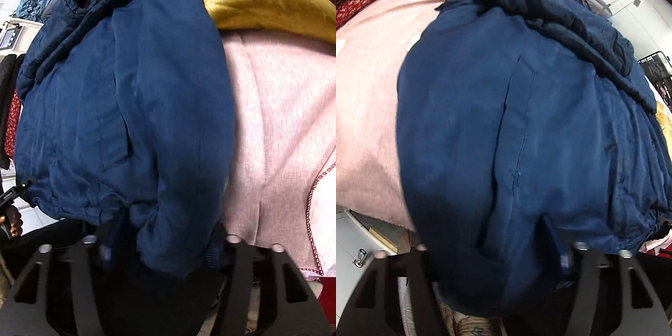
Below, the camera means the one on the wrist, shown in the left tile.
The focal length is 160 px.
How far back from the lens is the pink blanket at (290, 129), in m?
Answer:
0.08 metres.
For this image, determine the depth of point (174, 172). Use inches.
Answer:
3 inches.
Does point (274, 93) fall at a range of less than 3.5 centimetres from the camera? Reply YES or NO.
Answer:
NO.
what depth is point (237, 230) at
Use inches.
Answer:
4 inches.
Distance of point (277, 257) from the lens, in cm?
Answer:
5 centimetres.
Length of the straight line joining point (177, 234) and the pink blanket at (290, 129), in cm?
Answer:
10 centimetres.
